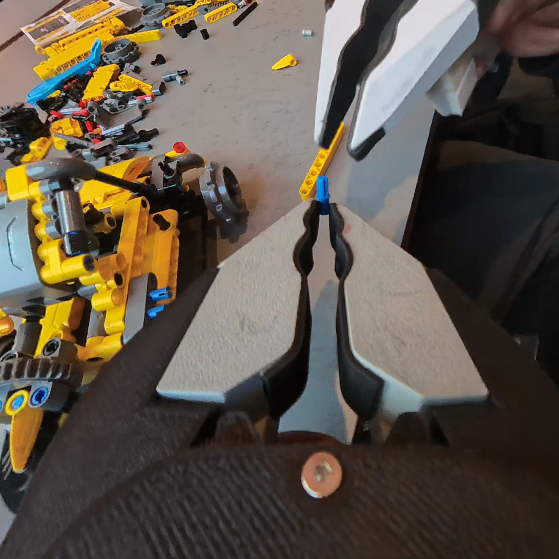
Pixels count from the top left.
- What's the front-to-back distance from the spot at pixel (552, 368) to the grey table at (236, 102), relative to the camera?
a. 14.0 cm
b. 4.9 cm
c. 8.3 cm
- a
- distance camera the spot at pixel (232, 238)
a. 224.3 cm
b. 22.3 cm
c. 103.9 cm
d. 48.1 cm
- b
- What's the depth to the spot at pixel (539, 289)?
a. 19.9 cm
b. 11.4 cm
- a
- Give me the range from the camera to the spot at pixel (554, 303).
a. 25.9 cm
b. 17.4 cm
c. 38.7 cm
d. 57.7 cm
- b
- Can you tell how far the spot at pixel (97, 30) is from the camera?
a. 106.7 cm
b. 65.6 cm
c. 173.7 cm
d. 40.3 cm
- d
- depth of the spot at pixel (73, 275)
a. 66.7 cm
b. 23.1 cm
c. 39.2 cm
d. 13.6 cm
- d
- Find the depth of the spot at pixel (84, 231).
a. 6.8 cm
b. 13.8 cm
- b
